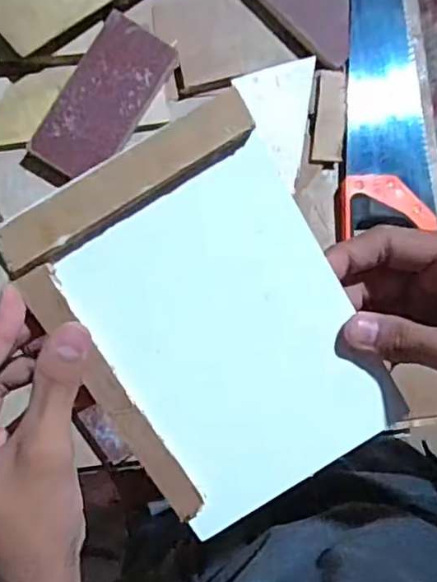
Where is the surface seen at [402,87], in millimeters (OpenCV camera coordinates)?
(224, -244, 797)

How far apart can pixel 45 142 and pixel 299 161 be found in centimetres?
30.0

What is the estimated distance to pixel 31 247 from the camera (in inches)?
11.42

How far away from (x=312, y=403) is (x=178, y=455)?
7.6cm

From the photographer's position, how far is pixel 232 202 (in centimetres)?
31.2

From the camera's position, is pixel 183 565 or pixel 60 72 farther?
pixel 60 72

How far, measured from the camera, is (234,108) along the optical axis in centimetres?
29.8

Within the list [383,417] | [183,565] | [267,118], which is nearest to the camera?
[383,417]

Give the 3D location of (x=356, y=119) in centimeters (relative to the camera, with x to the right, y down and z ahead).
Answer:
(16.7, -20.5, 79.1)

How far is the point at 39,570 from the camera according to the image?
0.841 feet

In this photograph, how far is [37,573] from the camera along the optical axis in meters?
0.26

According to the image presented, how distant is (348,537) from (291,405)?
0.11 m

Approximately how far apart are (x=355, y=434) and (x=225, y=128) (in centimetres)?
16.6

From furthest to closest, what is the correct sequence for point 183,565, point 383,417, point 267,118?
point 267,118 → point 183,565 → point 383,417

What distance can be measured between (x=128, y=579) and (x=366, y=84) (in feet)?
2.05

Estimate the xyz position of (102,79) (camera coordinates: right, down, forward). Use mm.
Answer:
(-136, -246, 767)

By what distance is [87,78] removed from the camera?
2.505 ft

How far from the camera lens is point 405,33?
80.7cm

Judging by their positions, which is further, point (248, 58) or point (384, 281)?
point (248, 58)

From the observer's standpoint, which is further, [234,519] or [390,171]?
[390,171]

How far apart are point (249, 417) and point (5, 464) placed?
0.424 feet

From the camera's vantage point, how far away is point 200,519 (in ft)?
1.05

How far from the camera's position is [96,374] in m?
0.30
